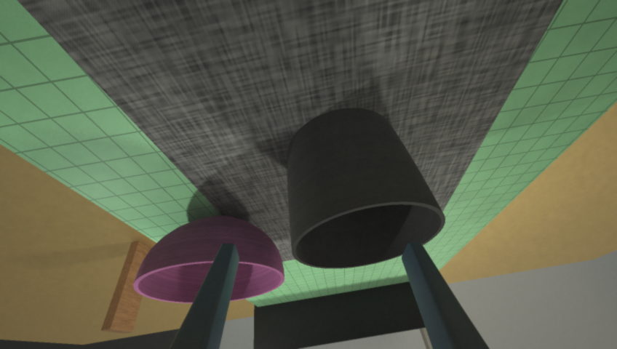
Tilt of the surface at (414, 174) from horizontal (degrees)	89 deg
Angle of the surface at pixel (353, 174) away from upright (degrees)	1 deg
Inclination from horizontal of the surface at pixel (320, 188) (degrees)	89 deg
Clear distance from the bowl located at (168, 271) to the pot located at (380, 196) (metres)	0.061 m
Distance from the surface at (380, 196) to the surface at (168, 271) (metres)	0.312 m
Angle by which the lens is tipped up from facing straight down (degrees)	52 deg
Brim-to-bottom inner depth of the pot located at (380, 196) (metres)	0.096 m
